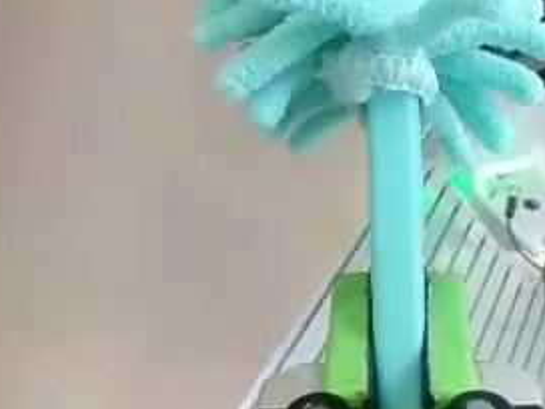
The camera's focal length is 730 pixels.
The range from the camera to point (217,241) is 18.9 in.
From where the picture was taken, point (115,395) is about 16.0 in away.
Seen from the camera, point (17,373) lies at a depth of 14.7 in.
Point (207,79) is at a depth of 20.1 in.
Point (213,385) has a depth from the camera of 17.6 in.
The z-distance from the camera to point (421,77) is 5.0 in.
